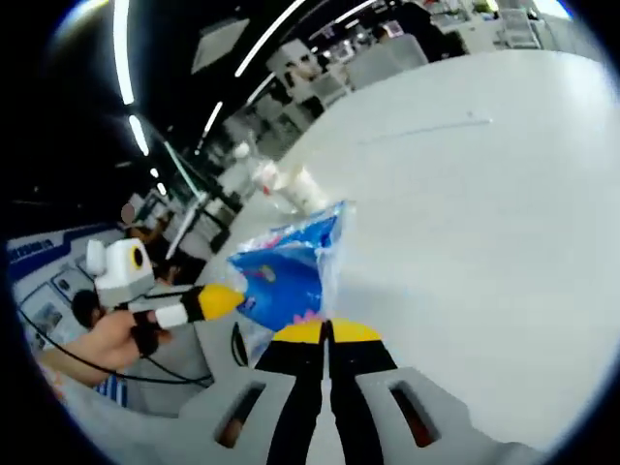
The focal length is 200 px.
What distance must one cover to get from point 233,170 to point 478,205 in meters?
2.312

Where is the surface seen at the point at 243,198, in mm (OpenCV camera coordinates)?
(-648, -240, 1620)

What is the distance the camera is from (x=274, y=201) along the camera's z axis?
1.333 ft

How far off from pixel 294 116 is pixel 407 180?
13.939 feet

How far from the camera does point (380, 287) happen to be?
0.201 meters

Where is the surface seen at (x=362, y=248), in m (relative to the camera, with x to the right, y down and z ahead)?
(0.051, 0.027, 0.249)

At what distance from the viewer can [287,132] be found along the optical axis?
4.269 m

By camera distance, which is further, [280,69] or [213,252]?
[280,69]

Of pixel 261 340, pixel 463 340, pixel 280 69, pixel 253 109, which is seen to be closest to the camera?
pixel 463 340

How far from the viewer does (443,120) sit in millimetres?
296

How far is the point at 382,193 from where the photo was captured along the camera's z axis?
11.42 inches

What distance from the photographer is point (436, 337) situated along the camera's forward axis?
132 mm

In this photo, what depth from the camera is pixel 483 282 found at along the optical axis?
13.1cm

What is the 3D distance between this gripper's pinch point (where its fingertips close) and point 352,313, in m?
0.084

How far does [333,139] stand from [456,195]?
17.68 inches

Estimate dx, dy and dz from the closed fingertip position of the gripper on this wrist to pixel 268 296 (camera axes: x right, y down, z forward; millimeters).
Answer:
(-58, 7, 43)

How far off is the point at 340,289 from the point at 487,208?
0.629ft

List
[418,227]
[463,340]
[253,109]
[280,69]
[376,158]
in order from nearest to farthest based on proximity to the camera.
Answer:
[463,340] → [418,227] → [376,158] → [280,69] → [253,109]

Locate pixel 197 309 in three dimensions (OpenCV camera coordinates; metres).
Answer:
(-0.119, 0.079, 0.159)

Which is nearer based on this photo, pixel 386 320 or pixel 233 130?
pixel 386 320

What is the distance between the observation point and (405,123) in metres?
0.373

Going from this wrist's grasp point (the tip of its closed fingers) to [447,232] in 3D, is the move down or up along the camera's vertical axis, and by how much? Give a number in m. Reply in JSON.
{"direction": "up", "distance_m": 0.050}

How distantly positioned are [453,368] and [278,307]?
0.154 metres

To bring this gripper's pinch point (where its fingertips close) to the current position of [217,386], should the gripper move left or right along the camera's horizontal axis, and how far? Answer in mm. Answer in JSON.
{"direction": "left", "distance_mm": 46}

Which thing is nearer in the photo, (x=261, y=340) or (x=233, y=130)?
(x=261, y=340)

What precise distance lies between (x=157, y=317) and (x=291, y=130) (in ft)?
15.586

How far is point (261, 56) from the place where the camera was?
2.972 metres
